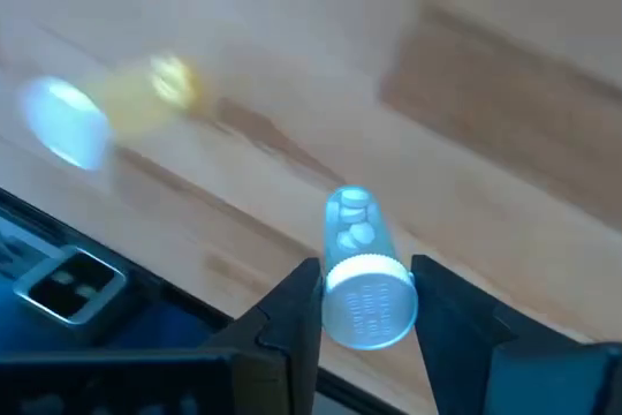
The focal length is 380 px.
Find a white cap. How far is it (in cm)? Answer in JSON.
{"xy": [66, 120], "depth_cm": 20.9}
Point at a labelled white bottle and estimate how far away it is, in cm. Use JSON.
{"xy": [370, 297], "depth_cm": 9.1}
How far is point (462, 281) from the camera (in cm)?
8.8
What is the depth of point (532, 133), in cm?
13.9
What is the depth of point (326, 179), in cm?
17.8
